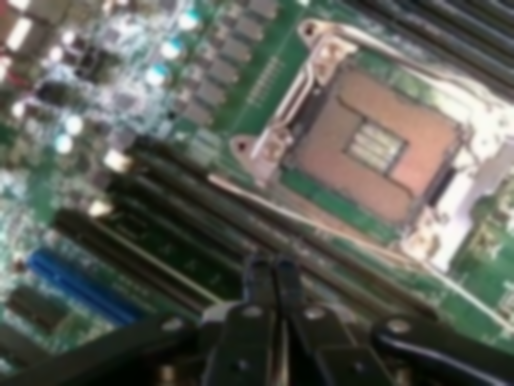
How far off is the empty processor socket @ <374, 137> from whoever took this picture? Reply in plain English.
Seen from the camera, the empty processor socket @ <374, 137> lies at a depth of 20.0 cm.
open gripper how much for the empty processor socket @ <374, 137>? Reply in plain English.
The empty processor socket @ <374, 137> is approximately 5.9 cm in width.
